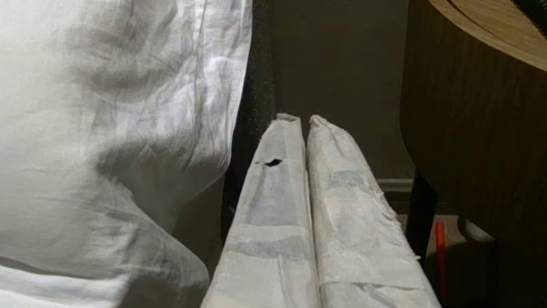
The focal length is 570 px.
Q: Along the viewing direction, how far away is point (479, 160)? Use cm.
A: 43.1 centimeters
